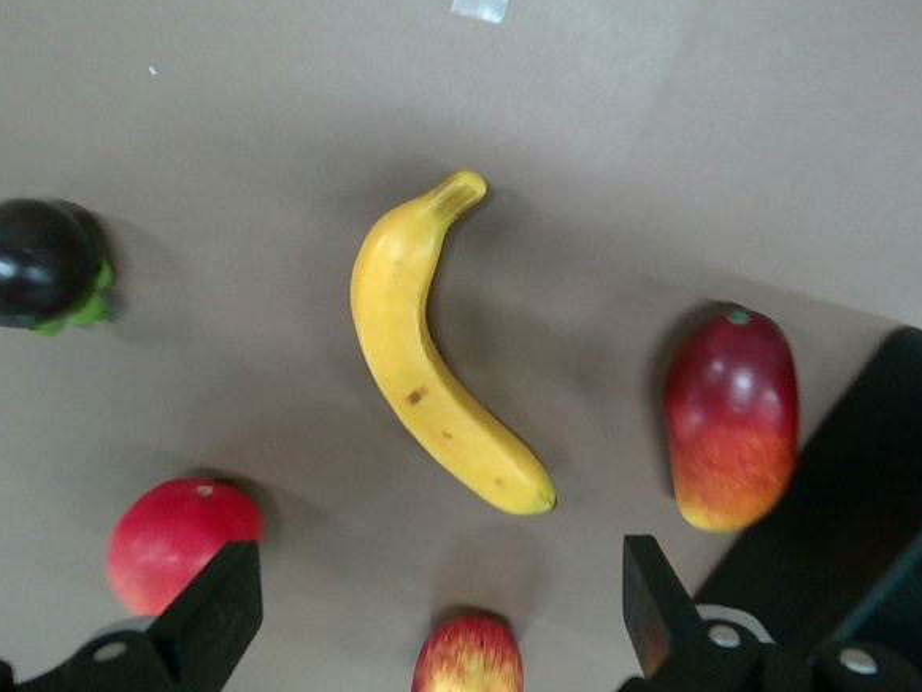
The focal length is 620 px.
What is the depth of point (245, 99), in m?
0.292
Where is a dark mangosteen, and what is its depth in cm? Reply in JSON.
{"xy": [37, 259], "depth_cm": 27.9}
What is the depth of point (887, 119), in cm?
28.1
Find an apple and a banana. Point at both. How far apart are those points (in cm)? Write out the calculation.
Apple: pixel (468, 654), depth: about 35.9 cm
Banana: pixel (430, 353), depth: about 31.1 cm
Difference in the image plane: about 18.1 cm
Depth difference = 35.9 - 31.1 = 4.8 cm
Straight-line distance = sqrt(difference in the image plane^2 + depth difference^2) = sqrt(18.1^2 + 4.8^2) = 18.7 cm
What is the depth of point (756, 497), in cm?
29.6
